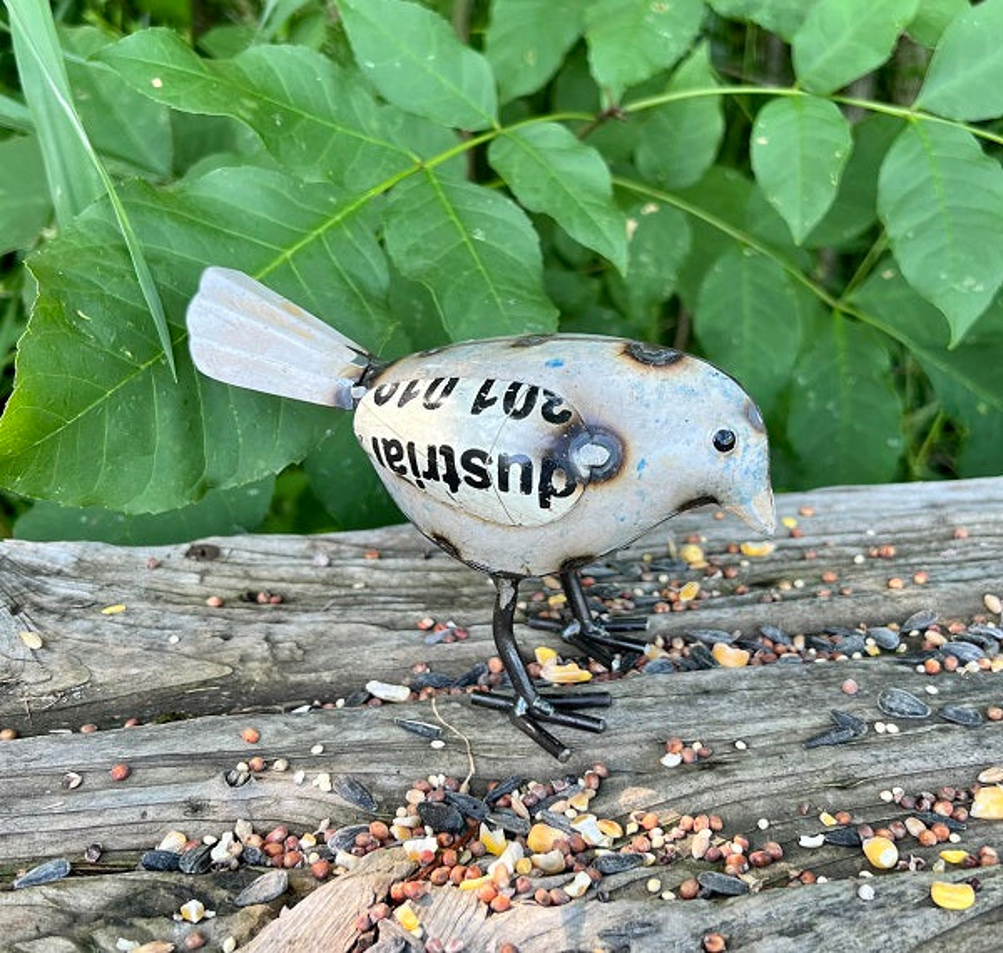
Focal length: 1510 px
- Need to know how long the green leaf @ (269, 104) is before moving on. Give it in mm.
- 90 mm
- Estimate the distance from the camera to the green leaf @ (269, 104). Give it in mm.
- 419 mm
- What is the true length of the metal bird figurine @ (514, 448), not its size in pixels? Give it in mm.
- 157 mm
